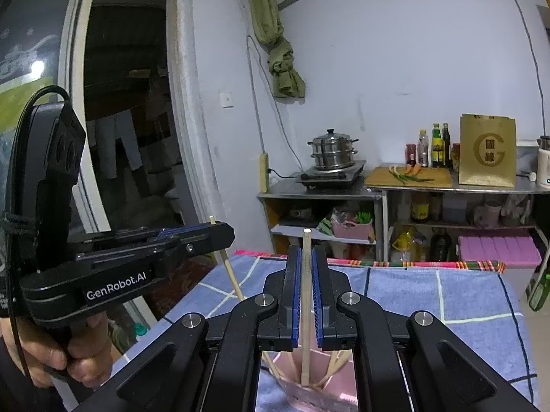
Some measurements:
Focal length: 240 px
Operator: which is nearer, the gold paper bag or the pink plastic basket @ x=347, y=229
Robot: Out of the gold paper bag and the pink plastic basket @ x=347, y=229, closest to the camera is the gold paper bag.
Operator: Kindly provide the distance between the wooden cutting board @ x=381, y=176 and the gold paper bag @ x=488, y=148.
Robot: The gold paper bag @ x=488, y=148 lies at a distance from the wooden cutting board @ x=381, y=176 of about 58.3 cm.
